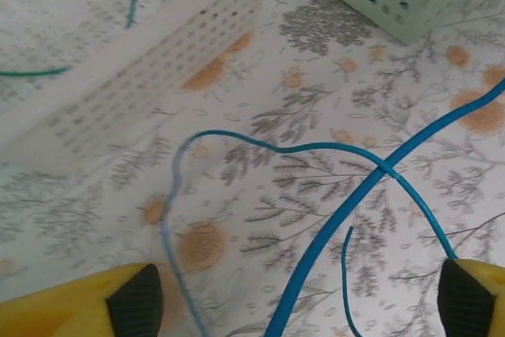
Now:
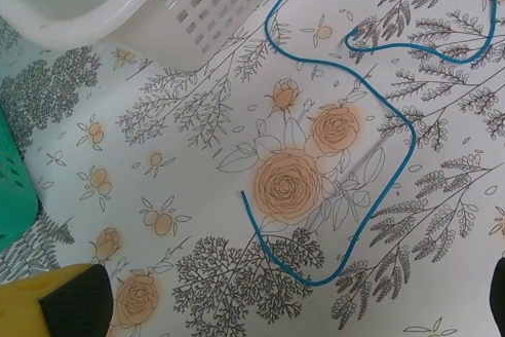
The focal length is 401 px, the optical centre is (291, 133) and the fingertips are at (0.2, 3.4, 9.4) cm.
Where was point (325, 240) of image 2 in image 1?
out of view
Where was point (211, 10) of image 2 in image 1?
[93, 126]
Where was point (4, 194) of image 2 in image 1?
out of view
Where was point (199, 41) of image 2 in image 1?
[76, 151]
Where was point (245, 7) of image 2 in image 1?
[129, 121]
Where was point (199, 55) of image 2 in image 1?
[73, 162]
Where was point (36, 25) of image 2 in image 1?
out of view
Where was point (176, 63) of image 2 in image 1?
[47, 168]
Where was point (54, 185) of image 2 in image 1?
out of view
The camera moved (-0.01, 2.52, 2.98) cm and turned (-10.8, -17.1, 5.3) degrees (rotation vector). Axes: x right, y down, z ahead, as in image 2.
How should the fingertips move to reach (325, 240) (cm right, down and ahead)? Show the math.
In image 1: out of view, so can't triangulate
Depth by eye ≈ 20.6 cm
Right of the camera = (x - centre x) × depth / focal length = (325 - 291) × 20.6 / 401 = 1.7 cm
Down from the camera = (y - centre y) × depth / focal length = (240 - 133) × 20.6 / 401 = 5.5 cm
Offset = (right, down, depth) - fingertips = (1.7, 5.5, 20.6) - (0.2, 3.4, 9.4) = (1.5, 2.1, 11.2) cm
If I closed now, would that point be between the fingertips? no
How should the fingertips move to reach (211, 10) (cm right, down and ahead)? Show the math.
In image 1: (93, 126)
Lens distortion: small
Without the rotation = (93, 126) rotated by (10.8, 17.1, -5.3) degrees = (221, 65)
Disparity in y = 65 - 10 = 55 px
Pixels from centre = 65 - 133 = -68 px
Depth = (focal length × move down - pixels from centre × move ahead) / disparity = (401 × 2.52 - (-68) × 2.98) / 55 = (1010.52 - (-202.64)) / 55 = 1213.16 / 55 = 22.1 cm
Right of the camera = (x - centre x) × depth / focal length = (211 - 291) × 22.1 / 401 = -4.4 cm
Down from the camera = (y - centre y) × depth / focal length = (10 - 133) × 22.1 / 401 = -6.8 cm
Offset = (right, down, depth) - fingertips = (-4.4, -6.8, 22.1) - (0.2, 3.4, 9.4) = (-4.6, -10.2, 12.7) cm
If I closed now, would that point be between the fingertips? no
